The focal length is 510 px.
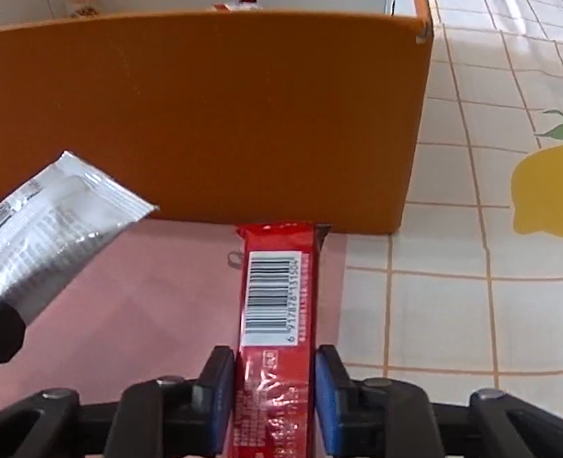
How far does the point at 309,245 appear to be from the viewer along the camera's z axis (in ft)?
0.52

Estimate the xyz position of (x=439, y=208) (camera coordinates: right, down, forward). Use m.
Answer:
(0.081, -0.011, 0.259)

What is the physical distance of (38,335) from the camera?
219 mm

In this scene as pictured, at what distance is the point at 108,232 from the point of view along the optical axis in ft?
0.51

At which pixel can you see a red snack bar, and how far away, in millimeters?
(275, 315), 145 millimeters

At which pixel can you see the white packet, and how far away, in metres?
[34, 241], 0.154 metres

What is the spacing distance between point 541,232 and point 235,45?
0.586 feet

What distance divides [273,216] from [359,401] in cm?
15.5

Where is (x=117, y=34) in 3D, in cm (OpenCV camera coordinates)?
(-6.1, -7.3, 17.9)

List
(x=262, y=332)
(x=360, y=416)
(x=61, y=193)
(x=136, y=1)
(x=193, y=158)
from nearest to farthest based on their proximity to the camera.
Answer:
(x=360, y=416), (x=262, y=332), (x=61, y=193), (x=193, y=158), (x=136, y=1)

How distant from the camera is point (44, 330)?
0.22 meters

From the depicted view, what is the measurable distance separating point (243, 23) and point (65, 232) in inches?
3.65

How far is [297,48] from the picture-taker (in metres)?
0.18

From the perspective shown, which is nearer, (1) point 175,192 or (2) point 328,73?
(2) point 328,73

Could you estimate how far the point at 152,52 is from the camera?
0.18 meters

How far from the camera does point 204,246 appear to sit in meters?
0.25

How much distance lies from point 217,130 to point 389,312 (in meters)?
0.11

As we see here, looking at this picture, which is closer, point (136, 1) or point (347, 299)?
point (347, 299)

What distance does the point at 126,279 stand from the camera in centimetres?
23.8
